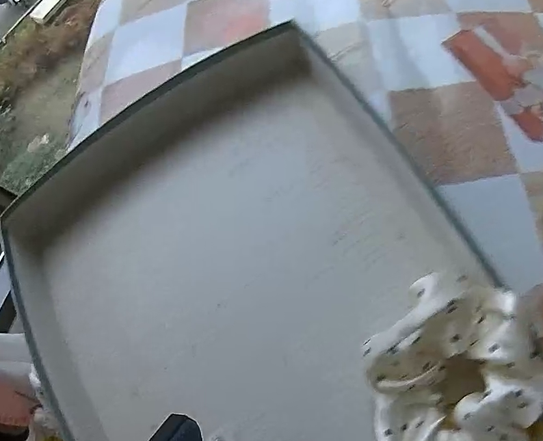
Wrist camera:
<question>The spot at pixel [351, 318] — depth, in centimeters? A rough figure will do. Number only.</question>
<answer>19</answer>
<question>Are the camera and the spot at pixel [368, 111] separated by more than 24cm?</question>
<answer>no</answer>
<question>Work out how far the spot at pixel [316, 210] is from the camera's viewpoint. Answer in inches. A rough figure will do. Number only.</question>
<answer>8</answer>
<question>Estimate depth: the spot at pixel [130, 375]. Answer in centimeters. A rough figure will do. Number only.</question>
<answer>21</answer>
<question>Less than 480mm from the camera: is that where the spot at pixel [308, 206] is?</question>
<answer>yes</answer>
